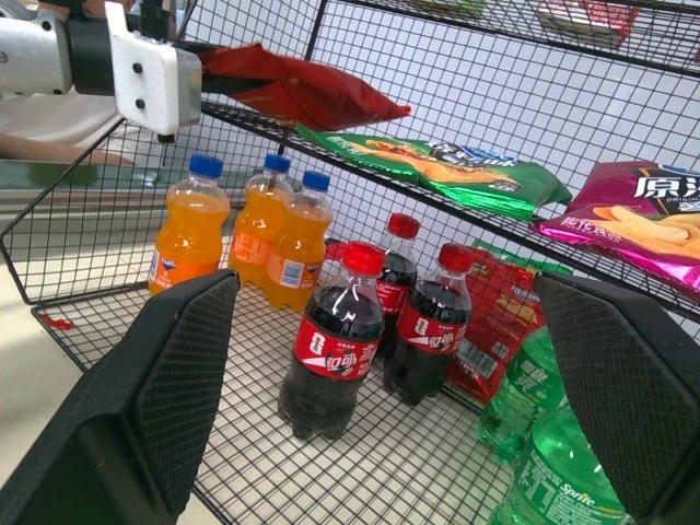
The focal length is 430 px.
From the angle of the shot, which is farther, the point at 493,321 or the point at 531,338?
the point at 493,321

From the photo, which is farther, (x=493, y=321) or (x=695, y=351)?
(x=493, y=321)

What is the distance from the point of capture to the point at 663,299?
0.21 metres

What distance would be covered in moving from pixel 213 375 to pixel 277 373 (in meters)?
0.33

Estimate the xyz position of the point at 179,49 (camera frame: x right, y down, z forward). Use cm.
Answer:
(-8.5, -11.0, 22.0)

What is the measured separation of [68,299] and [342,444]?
11.12 inches

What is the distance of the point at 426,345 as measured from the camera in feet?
1.24

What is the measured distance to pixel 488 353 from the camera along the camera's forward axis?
0.46 metres

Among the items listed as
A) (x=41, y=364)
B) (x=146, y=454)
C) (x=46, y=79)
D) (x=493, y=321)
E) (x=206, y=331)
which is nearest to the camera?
(x=146, y=454)

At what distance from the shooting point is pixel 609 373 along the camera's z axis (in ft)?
0.24

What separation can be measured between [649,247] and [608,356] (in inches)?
7.05

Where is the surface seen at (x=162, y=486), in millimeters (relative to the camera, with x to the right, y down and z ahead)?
(-27, 34, 64)

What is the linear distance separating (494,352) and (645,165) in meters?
0.23

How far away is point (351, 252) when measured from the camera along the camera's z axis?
1.005 feet

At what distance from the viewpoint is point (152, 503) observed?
0.207 ft

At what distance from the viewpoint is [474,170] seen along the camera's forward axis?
0.997ft

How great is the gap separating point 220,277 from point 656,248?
0.22 metres

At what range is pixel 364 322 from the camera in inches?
12.09

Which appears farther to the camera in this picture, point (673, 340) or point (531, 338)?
point (531, 338)

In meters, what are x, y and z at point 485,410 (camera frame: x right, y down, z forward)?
(0.130, 0.137, 0.394)

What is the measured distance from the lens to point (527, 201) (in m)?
0.22

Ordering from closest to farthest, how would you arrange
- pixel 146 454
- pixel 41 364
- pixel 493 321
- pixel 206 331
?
pixel 146 454, pixel 206 331, pixel 41 364, pixel 493 321
